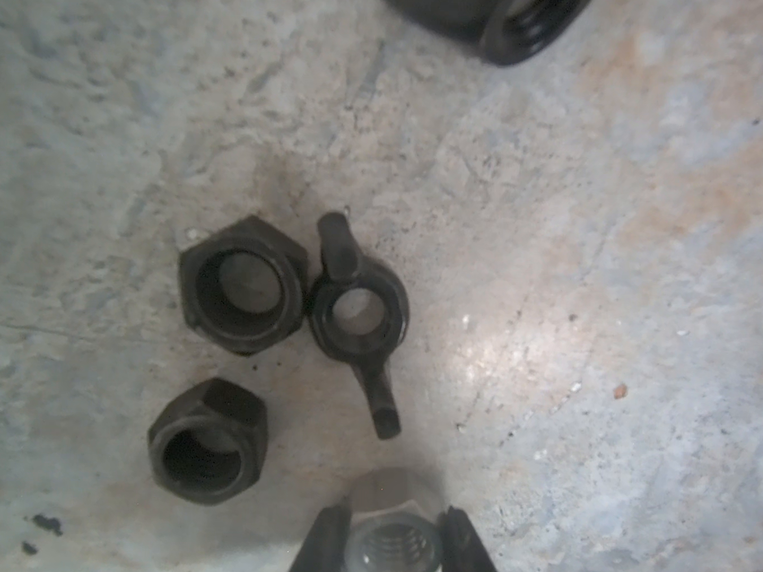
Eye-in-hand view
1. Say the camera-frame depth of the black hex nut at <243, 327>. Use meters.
0.070 m
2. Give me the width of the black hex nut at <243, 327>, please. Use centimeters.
2.3 cm
